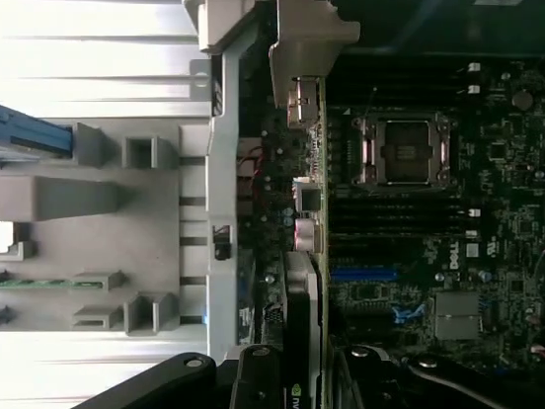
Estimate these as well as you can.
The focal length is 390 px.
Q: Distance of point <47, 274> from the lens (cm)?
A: 38.8 centimetres
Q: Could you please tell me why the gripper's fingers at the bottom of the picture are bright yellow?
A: They aren't yellow; they're black.
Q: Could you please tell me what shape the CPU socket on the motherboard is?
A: Roughly square
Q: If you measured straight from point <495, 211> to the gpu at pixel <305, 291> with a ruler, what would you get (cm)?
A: 31.5 centimetres
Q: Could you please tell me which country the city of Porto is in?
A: Portugal
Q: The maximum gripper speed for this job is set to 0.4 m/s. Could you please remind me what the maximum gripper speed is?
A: 0.4 m/s
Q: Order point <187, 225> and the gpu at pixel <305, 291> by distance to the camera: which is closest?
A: The gpu at pixel <305, 291>
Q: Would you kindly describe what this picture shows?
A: A black gripper is holding a card inside an open computer case, with a dark green motherboard on the right and grey and silver metal and plastic parts on the left.
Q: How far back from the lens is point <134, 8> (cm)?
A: 38.6 centimetres
